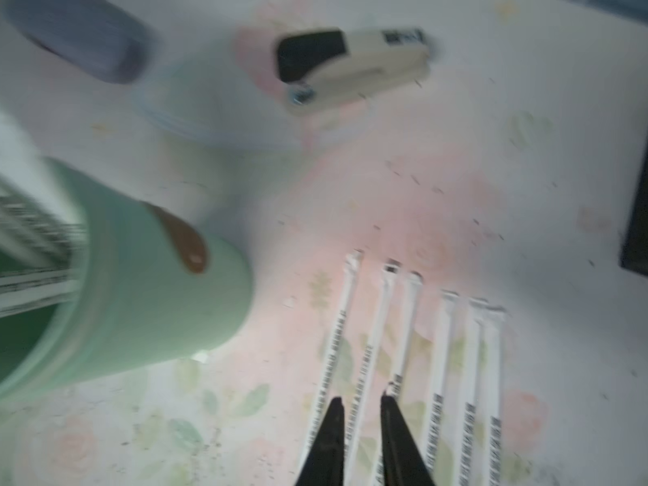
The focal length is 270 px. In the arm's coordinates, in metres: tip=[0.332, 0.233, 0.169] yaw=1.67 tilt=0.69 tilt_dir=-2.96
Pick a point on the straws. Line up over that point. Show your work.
Straws: at (380, 320)
Going straight down, the gripper lands at: (368, 353)
Error right in the image ~ 0.011 m
Error up in the image ~ 0.026 m
Image right, in the arm's axes = (cos(yaw), sin(yaw)) = (cos(1.67), sin(1.67)) = (-0.099, 0.995)
Image up, in the arm's axes = (-sin(yaw), cos(yaw)) = (-0.995, -0.099)
Move = error right * image right + error up * image up = 0.011 * (-0.099, 0.995) + 0.026 * (-0.995, -0.099) = (-0.027, 0.008) m
Target = tip + move = (0.332, 0.233) + (-0.027, 0.008) = (0.305, 0.241) m
Distance to move = sqrt((-0.027)**2 + 0.008**2) = 0.028 m
Already lined up (within 0.02 m)? 0.028 >= 0.02, so no
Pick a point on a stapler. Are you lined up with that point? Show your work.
Stapler: at (354, 63)
Going straight down, the gripper lands at: (368, 353)
Error right in the image ~ -0.010 m
Error up in the image ~ 0.249 m
Image right, in the arm's axes = (cos(yaw), sin(yaw)) = (cos(1.67), sin(1.67)) = (-0.099, 0.995)
Image up, in the arm's axes = (-sin(yaw), cos(yaw)) = (-0.995, -0.099)
Move = error right * image right + error up * image up = -0.010 * (-0.099, 0.995) + 0.249 * (-0.995, -0.099) = (-0.247, -0.035) m
Target = tip + move = (0.332, 0.233) + (-0.247, -0.035) = (0.085, 0.198) m
Distance to move = sqrt((-0.247)**2 + (-0.035)**2) = 0.249 m
Lined up (within 0.02 m)? 0.249 >= 0.02, so no
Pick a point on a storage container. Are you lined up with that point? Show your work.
Storage container: at (139, 295)
Going straight down, the gripper lands at: (368, 353)
Error right in the image ~ -0.113 m
Error up in the image ~ 0.038 m
Image right, in the arm's axes = (cos(yaw), sin(yaw)) = (cos(1.67), sin(1.67)) = (-0.099, 0.995)
Image up, in the arm's axes = (-sin(yaw), cos(yaw)) = (-0.995, -0.099)
Move = error right * image right + error up * image up = -0.113 * (-0.099, 0.995) + 0.038 * (-0.995, -0.099) = (-0.027, -0.116) m
Target = tip + move = (0.332, 0.233) + (-0.027, -0.116) = (0.305, 0.117) m
Distance to move = sqrt((-0.027)**2 + (-0.116)**2) = 0.119 m
Lined up (within 0.02 m)? 0.119 >= 0.02, so no
